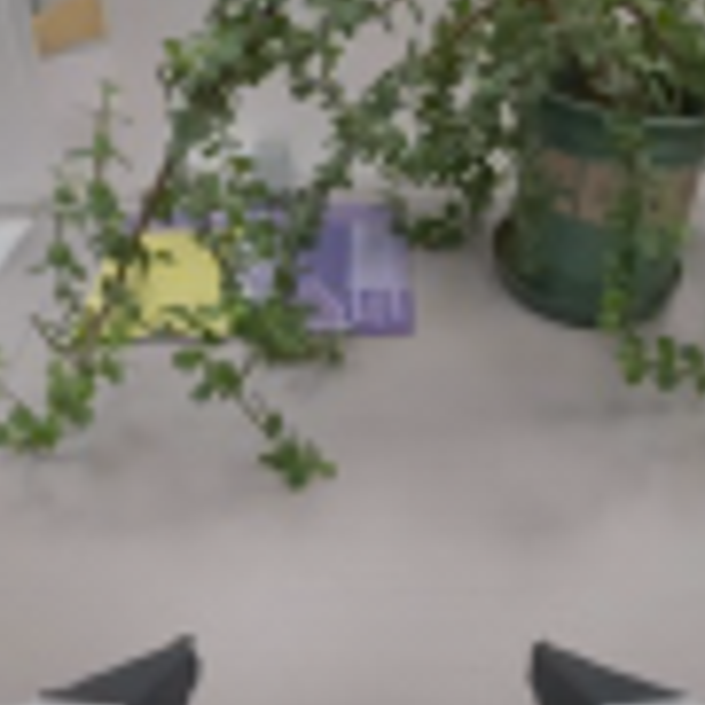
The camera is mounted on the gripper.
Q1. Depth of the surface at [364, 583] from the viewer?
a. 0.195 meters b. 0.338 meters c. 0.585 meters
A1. b

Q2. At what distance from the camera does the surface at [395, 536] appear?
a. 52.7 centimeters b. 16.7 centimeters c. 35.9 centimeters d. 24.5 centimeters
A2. c

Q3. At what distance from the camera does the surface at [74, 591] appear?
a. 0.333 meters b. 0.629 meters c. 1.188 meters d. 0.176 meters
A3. a

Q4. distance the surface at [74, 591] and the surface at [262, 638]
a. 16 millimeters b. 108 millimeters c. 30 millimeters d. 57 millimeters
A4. b

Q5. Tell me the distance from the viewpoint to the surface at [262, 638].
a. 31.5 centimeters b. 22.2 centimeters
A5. a

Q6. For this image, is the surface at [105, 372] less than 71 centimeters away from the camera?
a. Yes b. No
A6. a

